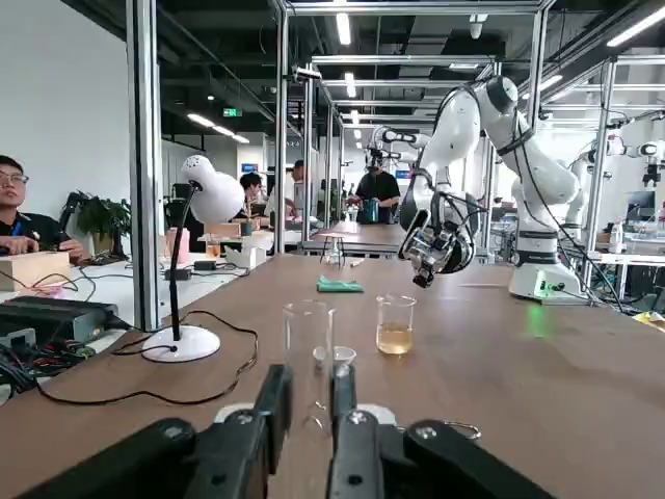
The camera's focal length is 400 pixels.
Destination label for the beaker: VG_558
### Which one is closer to the lens, the spot at (241,449) or the person near (38,226), in this image?
The spot at (241,449).

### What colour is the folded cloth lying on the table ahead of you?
Green

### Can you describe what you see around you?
I'm at a long brown table in a workshop or lab, with a clear glass vessel at my gripper and a beaker, a folded cloth and a desk lamp nearby. A robot arm is mounted across the table, and more arms stand on metal frames behind it. Several people are in the background and at the left.

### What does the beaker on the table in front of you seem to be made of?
It seems to be made of clear glass.

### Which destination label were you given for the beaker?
VG_558

